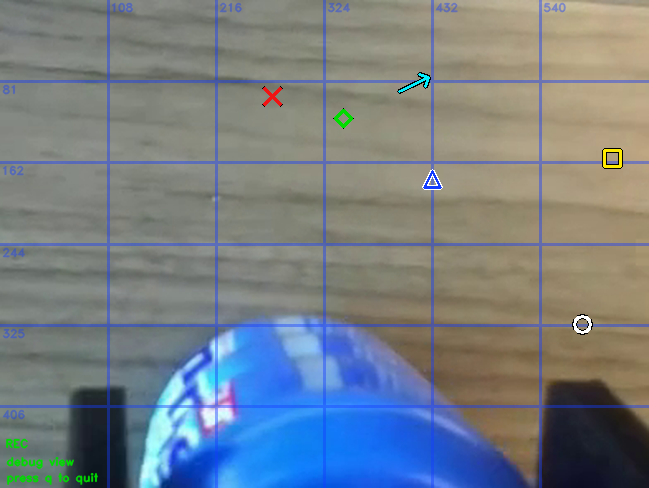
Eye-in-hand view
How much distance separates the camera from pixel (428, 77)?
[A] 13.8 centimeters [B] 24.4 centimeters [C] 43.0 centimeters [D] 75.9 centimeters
B

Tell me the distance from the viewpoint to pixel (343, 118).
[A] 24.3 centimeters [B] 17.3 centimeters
A

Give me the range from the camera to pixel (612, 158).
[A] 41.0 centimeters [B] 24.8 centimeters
B

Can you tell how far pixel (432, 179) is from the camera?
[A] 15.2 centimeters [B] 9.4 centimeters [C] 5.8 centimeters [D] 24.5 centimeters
D

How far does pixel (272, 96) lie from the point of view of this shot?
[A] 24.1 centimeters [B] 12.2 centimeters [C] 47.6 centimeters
A

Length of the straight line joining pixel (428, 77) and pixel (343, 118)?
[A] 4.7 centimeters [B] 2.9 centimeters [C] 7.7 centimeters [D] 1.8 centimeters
D

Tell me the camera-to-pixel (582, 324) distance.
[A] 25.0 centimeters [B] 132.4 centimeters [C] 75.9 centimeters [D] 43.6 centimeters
A

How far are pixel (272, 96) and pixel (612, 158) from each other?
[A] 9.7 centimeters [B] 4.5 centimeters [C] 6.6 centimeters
C

